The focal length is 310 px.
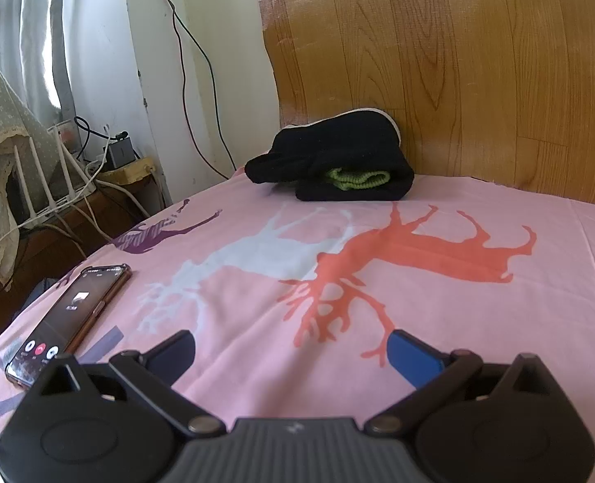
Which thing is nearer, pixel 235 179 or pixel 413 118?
pixel 413 118

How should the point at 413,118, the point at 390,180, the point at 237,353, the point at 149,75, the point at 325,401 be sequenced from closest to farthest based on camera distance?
the point at 325,401
the point at 237,353
the point at 390,180
the point at 413,118
the point at 149,75

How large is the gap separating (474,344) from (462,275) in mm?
65

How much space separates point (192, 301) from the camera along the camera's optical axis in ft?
0.733

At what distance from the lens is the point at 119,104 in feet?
1.776

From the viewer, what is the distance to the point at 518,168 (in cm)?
34.6

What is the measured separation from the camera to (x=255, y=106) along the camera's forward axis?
0.552 meters

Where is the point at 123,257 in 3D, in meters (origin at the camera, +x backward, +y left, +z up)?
(-0.308, 0.199, -0.016)

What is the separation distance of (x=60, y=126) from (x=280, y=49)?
22.48 inches

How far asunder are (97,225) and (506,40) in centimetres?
72.7

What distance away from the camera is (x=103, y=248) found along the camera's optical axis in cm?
34.0

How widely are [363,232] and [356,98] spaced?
0.288 metres

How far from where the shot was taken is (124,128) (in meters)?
0.570

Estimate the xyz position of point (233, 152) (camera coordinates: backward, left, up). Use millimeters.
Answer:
(-632, 139, 193)

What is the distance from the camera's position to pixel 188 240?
0.319 metres

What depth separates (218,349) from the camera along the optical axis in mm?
176

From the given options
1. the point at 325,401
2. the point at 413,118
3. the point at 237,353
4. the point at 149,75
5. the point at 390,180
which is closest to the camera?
the point at 325,401

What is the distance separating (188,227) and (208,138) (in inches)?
14.05

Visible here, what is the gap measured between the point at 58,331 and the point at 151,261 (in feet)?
0.410

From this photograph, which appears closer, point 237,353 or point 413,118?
point 237,353

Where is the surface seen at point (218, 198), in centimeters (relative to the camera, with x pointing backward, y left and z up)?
(-41.7, 11.1, 6.2)

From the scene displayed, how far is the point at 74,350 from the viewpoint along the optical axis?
18.6 cm
